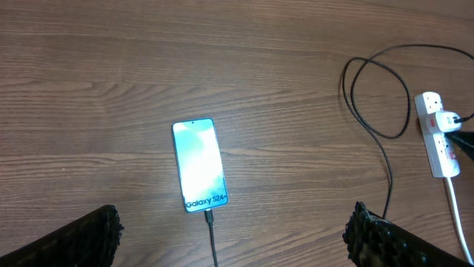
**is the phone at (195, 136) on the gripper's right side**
Nope.

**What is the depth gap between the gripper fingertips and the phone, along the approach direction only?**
31.2 centimetres from the fingertips.

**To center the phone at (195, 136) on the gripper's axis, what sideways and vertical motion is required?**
You'd move 7.6 centimetres to the left and 12.2 centimetres down.

